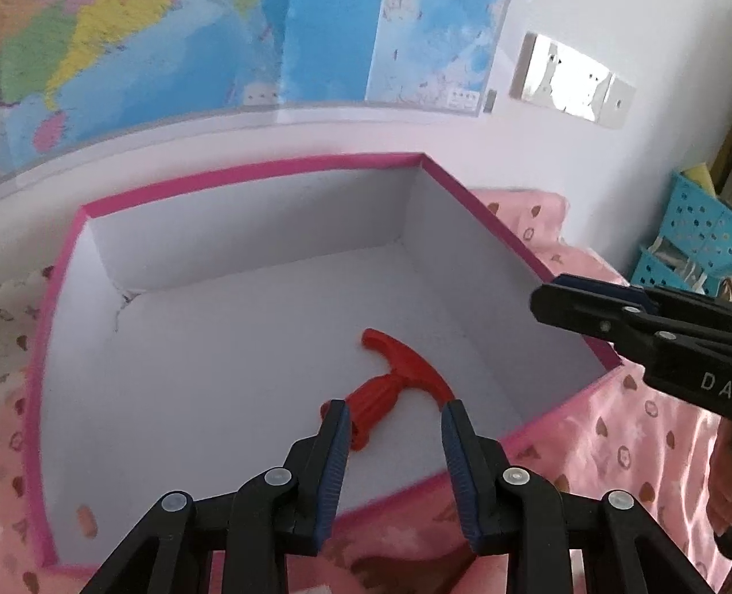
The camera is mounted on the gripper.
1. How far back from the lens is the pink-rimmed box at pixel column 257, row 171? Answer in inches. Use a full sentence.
The camera sees the pink-rimmed box at pixel column 257, row 171 at a depth of 9.8in.
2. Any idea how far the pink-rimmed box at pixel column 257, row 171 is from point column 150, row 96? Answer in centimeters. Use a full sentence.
The real-world distance between the pink-rimmed box at pixel column 257, row 171 and point column 150, row 96 is approximately 11.4cm.
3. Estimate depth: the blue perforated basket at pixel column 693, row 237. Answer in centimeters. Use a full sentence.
The range from the camera to the blue perforated basket at pixel column 693, row 237 is 54.1cm.
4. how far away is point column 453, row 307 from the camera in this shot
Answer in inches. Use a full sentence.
From the viewpoint of this photo, point column 453, row 307 is 11.8in away.
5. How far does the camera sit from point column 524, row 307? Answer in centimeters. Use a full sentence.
From the viewpoint of this photo, point column 524, row 307 is 22.3cm away.
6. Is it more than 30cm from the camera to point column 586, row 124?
yes
